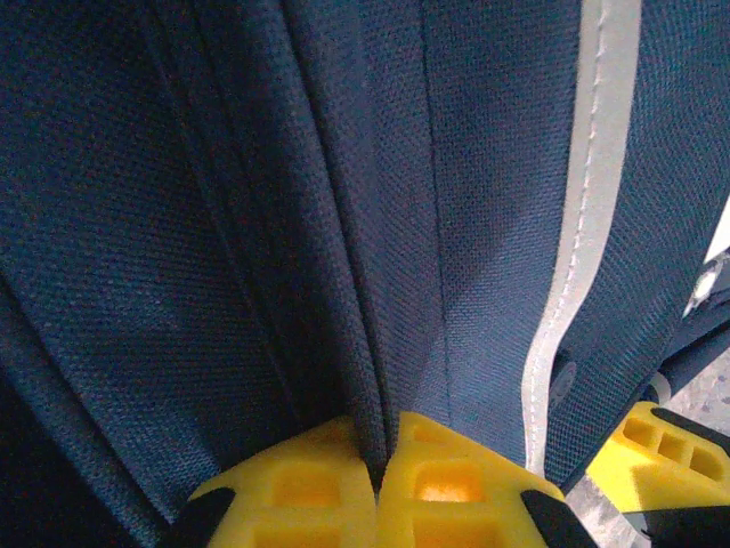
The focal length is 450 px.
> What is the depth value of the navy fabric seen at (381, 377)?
3 inches
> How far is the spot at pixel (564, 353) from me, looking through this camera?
6 inches
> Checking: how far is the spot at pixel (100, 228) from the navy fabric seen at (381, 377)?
2 inches
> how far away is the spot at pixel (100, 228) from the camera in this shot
3 inches
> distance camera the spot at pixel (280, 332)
3 inches
